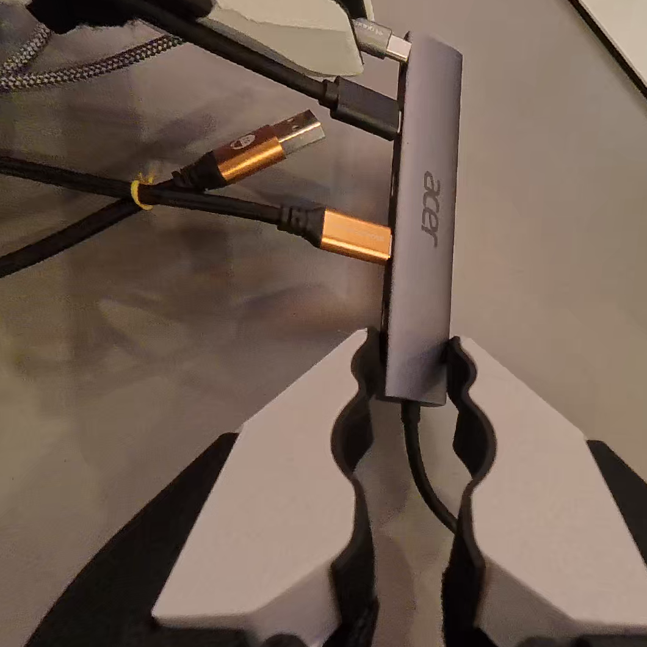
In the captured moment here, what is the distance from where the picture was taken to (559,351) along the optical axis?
171 mm

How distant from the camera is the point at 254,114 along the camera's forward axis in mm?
207

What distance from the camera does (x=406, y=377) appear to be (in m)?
0.137

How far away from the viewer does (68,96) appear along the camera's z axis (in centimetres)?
20.8

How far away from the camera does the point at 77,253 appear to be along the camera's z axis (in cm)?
18.6

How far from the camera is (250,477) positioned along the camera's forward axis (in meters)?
0.084

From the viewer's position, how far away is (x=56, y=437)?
0.539 ft

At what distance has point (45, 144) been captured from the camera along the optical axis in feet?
0.659
